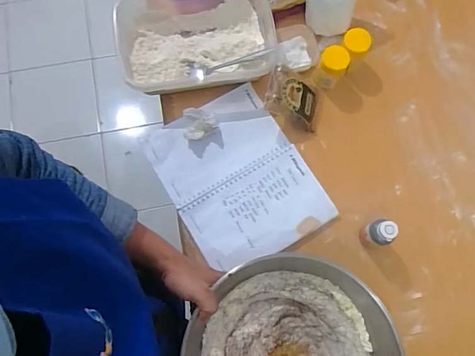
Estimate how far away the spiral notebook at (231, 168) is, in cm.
64.4
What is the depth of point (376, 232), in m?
0.579
